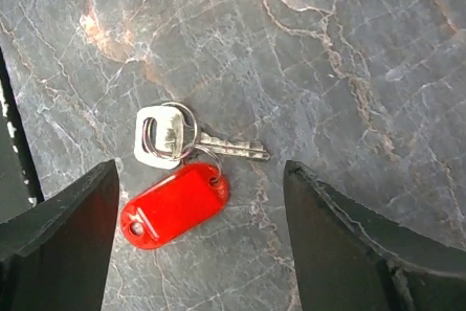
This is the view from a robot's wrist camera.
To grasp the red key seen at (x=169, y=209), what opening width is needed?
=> Maybe 2.1 cm.
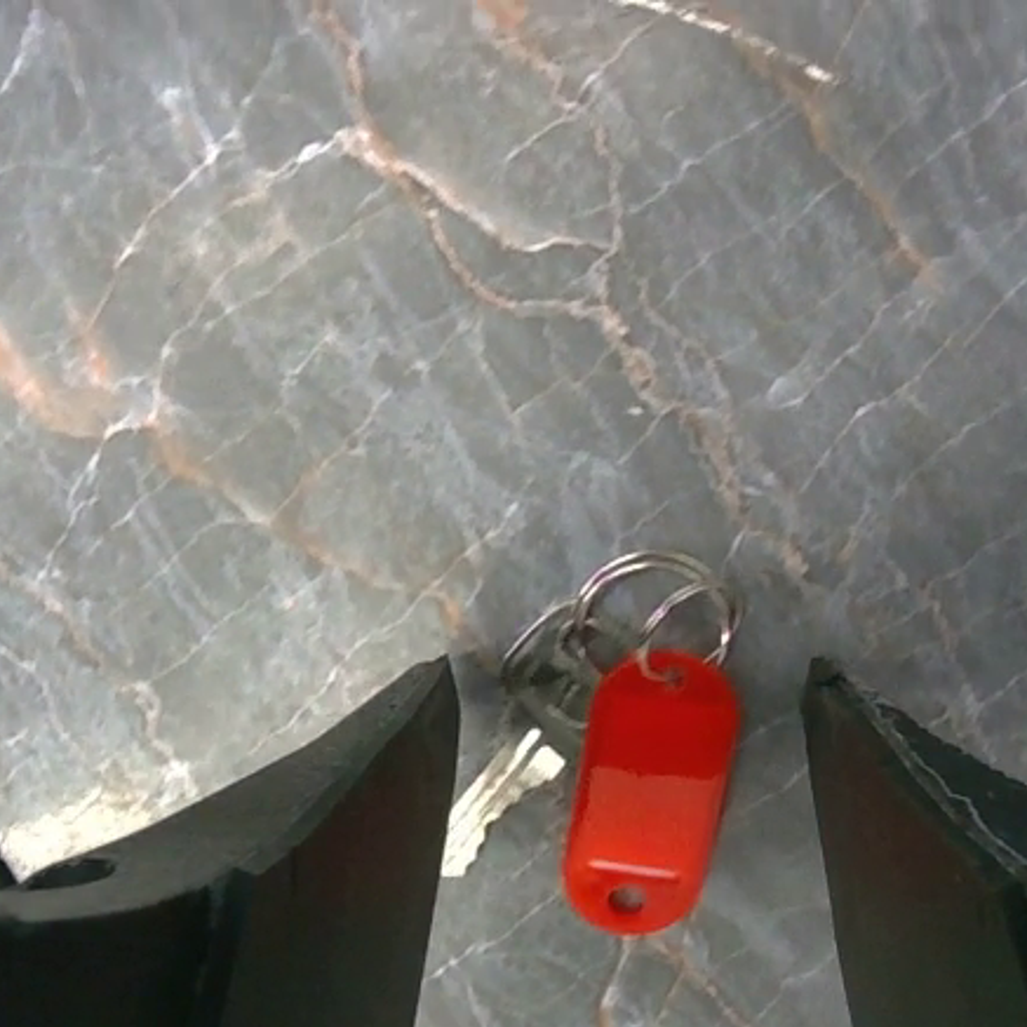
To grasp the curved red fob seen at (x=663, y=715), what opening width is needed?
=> Maybe 2.1 cm.
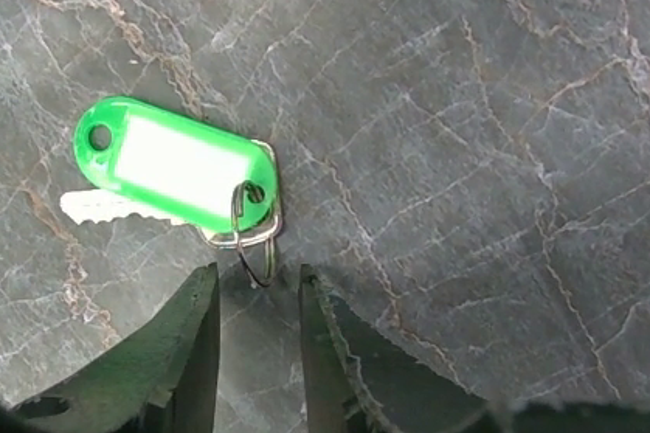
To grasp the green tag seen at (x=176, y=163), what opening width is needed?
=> Maybe 2.1 cm.
